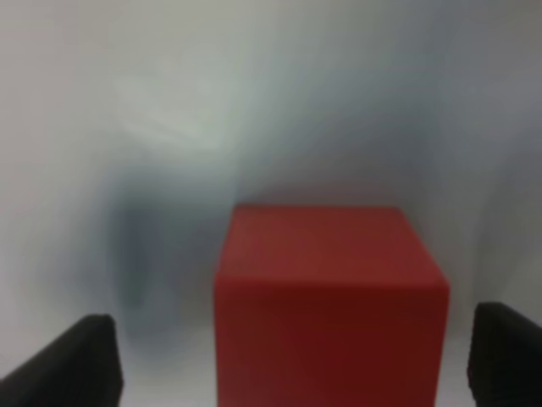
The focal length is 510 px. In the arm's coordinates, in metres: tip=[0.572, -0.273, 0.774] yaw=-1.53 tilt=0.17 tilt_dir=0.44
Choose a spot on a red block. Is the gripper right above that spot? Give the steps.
Red block: at (332, 294)
Going straight down, the gripper lands at: (283, 332)
Error right in the picture ≈ 0.008 m
Error up in the picture ≈ 0.022 m
Picture right, in the arm's axes = (cos(yaw), sin(yaw)) = (cos(-1.53), sin(-1.53)) = (0.041, -0.999)
Picture up, in the arm's axes = (-sin(yaw), cos(yaw)) = (0.999, 0.041)
Move = error right · picture right + error up · picture up = 0.008 · (0.041, -0.999) + 0.022 · (0.999, 0.041) = (0.022, -0.007) m
Goal = tip + move = (0.572, -0.273) + (0.022, -0.007) = (0.594, -0.280) m
Length of the move = √(0.022² + (-0.007)²) = 0.023 m
Lined up (within 0.02 m)? 0.023 ≥ 0.02, so no
